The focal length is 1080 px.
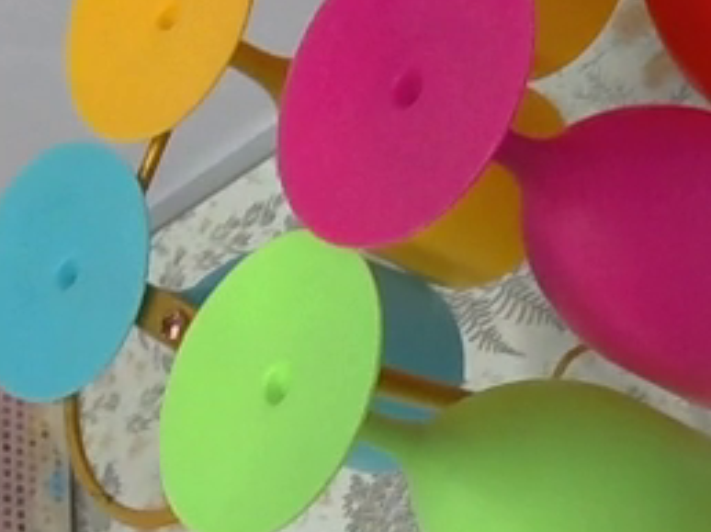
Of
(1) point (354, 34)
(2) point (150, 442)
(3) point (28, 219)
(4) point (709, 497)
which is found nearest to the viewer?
(1) point (354, 34)

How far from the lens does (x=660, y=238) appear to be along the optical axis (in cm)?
28.0

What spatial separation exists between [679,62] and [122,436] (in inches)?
26.01

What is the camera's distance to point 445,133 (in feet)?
0.752

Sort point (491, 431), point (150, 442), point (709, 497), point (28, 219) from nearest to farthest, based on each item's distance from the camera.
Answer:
1. point (491, 431)
2. point (709, 497)
3. point (28, 219)
4. point (150, 442)

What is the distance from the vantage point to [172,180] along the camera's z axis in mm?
903

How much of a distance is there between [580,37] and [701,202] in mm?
135

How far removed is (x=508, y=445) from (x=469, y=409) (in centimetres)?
1.6

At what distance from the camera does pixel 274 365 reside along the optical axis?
0.818 ft

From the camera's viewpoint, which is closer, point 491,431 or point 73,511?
point 491,431

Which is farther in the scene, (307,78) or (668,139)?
(668,139)

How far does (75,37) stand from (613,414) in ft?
0.619

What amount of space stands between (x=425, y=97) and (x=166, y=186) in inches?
27.40

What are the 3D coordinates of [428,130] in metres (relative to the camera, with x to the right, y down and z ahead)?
(0.016, -0.028, 0.233)

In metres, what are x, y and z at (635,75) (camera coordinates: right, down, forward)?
(0.158, -0.106, 0.621)

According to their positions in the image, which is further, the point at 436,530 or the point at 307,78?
the point at 436,530

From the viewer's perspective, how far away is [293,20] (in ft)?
2.492

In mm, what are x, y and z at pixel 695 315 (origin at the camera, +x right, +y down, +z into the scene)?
(92, 13, 290)

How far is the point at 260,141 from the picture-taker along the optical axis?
851mm

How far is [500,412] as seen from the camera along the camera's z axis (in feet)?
0.937

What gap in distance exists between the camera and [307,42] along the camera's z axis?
0.267 meters

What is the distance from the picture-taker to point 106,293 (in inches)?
11.88

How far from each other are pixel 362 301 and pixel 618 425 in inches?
3.99
